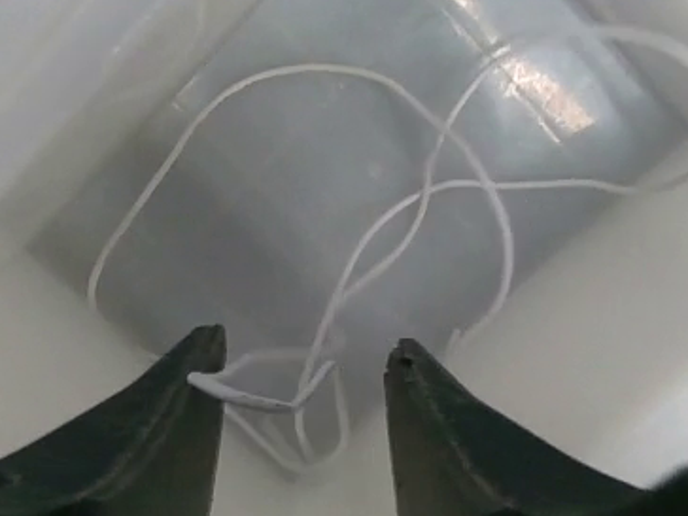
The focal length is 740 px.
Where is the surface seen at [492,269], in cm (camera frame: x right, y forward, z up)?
(3.9, 19.8, -0.3)

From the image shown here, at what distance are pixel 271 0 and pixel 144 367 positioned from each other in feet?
0.331

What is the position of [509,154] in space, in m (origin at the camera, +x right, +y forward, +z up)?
(0.042, 0.190, 0.026)

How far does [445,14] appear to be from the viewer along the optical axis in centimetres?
18.1

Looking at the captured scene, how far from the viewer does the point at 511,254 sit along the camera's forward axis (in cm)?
19.6

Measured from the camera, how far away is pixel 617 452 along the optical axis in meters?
0.130

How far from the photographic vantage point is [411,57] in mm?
183

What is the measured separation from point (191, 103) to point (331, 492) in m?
0.107

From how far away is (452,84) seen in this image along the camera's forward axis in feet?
0.607

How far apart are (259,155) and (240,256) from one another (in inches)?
1.07

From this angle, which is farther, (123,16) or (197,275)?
(197,275)

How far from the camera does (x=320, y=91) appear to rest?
18.5cm

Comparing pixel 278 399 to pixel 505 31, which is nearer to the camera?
pixel 505 31

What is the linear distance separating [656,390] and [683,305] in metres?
0.018

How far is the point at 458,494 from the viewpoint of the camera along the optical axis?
75 mm

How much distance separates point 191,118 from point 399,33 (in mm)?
56

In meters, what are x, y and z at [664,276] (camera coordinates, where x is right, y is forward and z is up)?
(0.062, 0.146, -0.004)

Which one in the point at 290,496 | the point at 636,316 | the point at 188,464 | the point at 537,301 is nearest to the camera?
the point at 188,464

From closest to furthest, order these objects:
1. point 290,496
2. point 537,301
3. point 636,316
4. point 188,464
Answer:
point 188,464
point 636,316
point 537,301
point 290,496

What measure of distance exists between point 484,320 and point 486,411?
0.311 feet

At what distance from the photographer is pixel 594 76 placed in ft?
0.605

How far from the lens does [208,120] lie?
187mm

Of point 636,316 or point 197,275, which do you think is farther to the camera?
point 197,275
